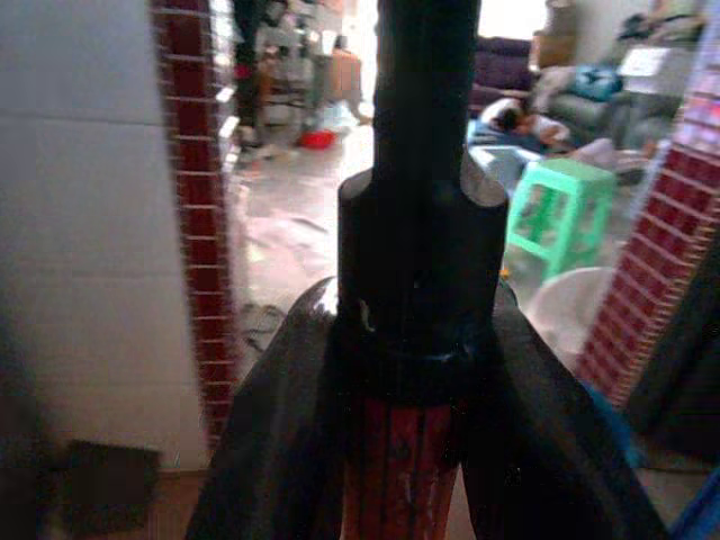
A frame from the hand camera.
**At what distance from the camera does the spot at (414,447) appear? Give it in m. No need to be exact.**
Its depth is about 0.07 m.

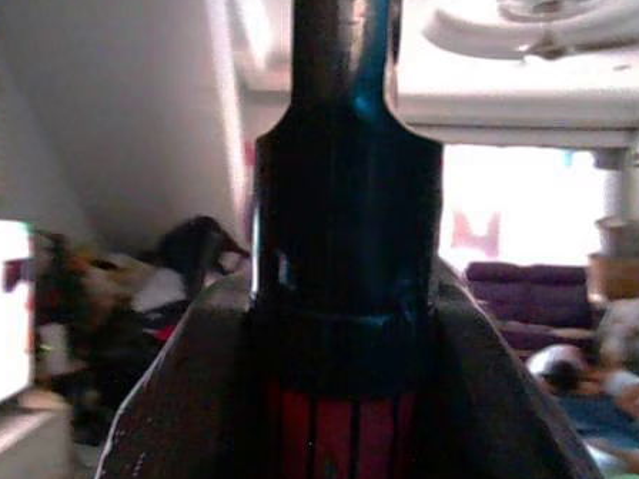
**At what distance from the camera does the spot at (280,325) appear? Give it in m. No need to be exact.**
Its depth is about 0.07 m.

